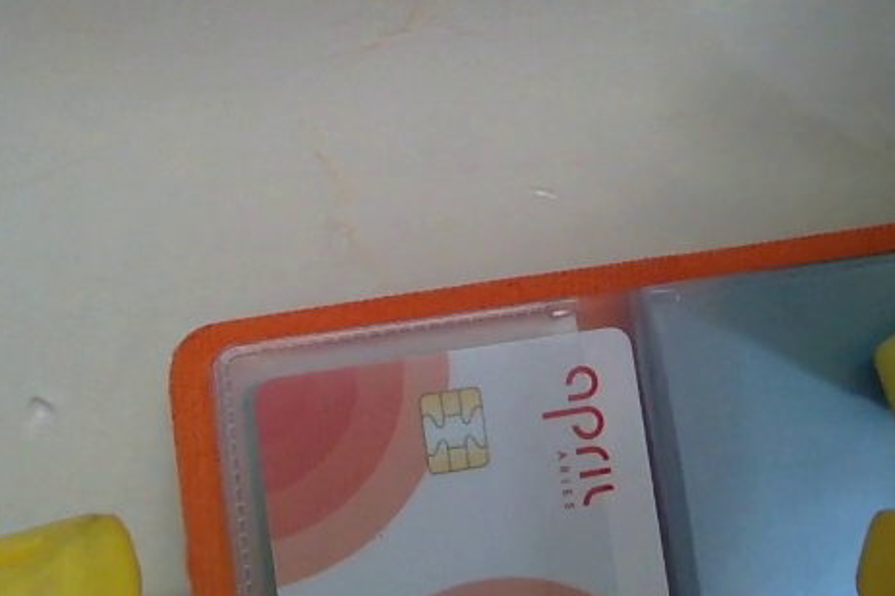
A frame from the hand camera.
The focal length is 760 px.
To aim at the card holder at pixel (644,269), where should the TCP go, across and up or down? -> Just 0.024 m right and 0.018 m up.
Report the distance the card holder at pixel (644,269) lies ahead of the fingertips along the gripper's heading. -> The card holder at pixel (644,269): 0.042 m.
